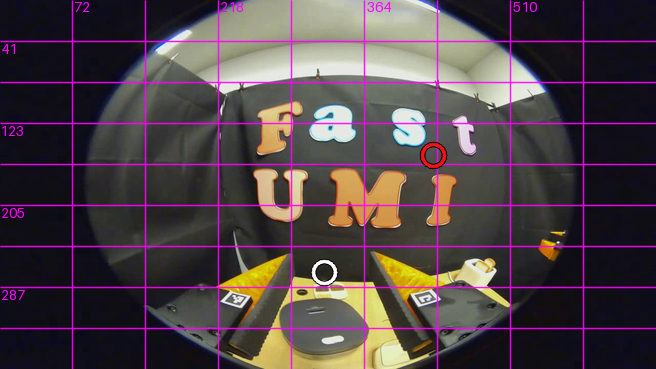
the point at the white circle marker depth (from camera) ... 33.4 in
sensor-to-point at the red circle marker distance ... 28.0 in
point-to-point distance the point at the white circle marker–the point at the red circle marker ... 38.0 in
